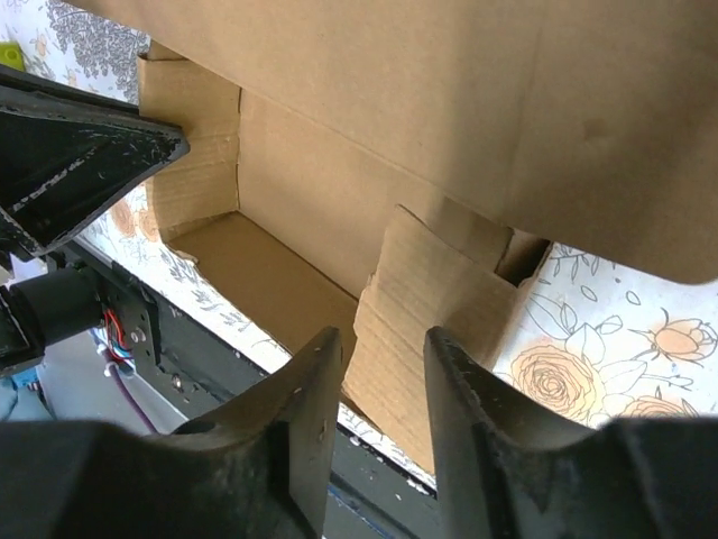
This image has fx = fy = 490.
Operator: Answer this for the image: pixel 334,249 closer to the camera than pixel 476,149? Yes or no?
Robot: No.
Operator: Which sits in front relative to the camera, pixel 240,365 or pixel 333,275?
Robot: pixel 333,275
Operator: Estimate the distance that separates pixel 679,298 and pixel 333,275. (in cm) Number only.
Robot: 15.6
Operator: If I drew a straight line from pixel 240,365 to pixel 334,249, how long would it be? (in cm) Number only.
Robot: 16.4
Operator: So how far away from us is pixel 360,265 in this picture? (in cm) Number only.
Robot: 23.8
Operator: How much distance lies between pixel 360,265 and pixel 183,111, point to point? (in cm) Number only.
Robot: 11.2
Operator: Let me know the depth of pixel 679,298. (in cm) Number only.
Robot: 16.1
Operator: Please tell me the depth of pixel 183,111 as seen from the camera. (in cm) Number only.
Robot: 23.6
